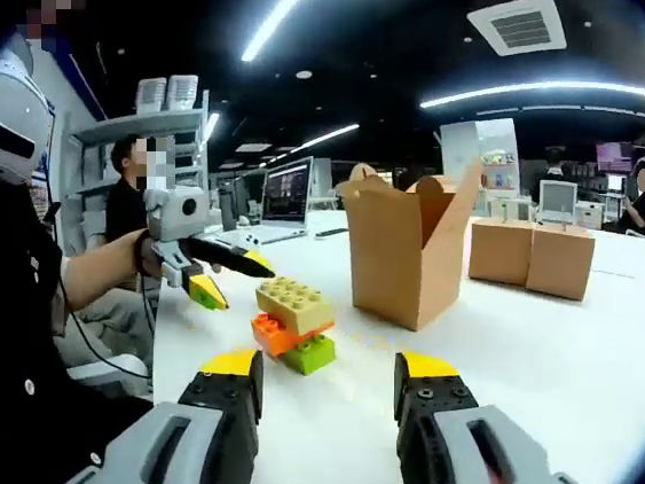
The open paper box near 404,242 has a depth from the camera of 8 inches.
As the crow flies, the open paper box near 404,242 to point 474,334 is 5 inches.
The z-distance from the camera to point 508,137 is 107 inches.
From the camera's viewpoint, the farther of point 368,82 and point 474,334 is point 368,82.
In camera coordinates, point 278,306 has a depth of 7 inches.
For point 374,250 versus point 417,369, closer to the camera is point 417,369.
